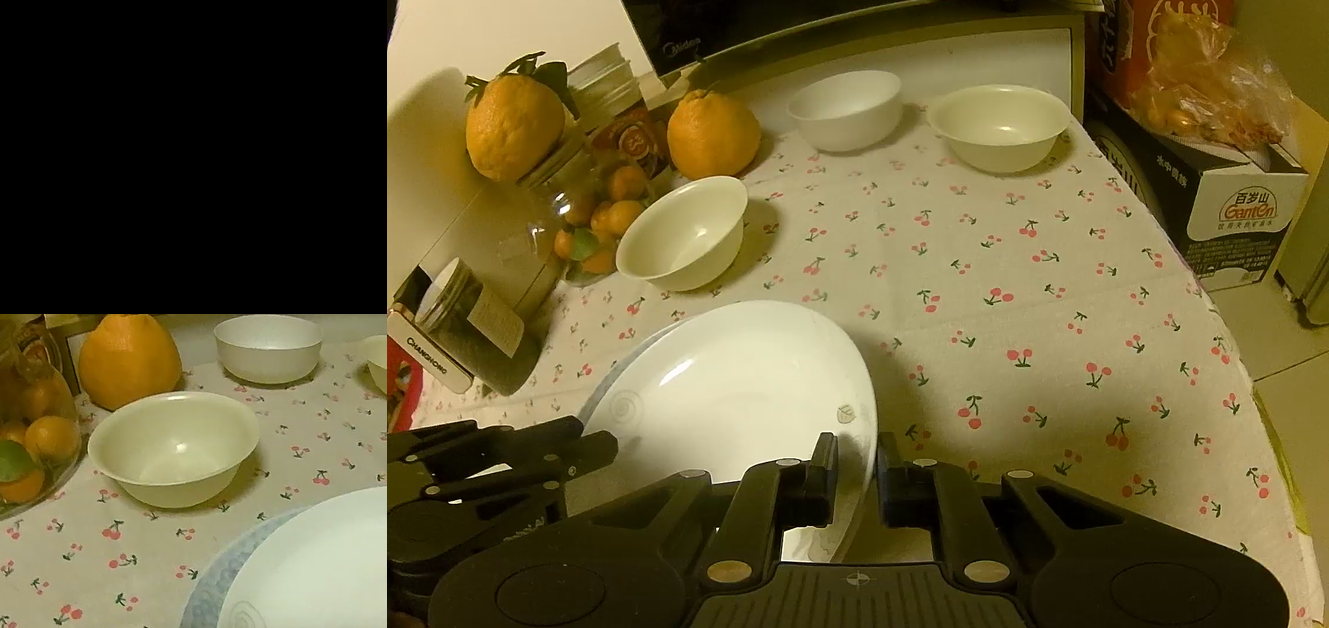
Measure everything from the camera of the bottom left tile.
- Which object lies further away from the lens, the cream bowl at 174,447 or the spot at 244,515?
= cream bowl at 174,447
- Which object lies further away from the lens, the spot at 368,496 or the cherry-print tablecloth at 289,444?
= cherry-print tablecloth at 289,444
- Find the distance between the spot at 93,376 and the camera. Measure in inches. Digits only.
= 15.4
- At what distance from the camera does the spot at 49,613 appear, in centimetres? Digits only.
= 23.6
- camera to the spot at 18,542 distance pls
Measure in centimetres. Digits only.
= 28.6
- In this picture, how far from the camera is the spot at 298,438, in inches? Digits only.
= 13.9
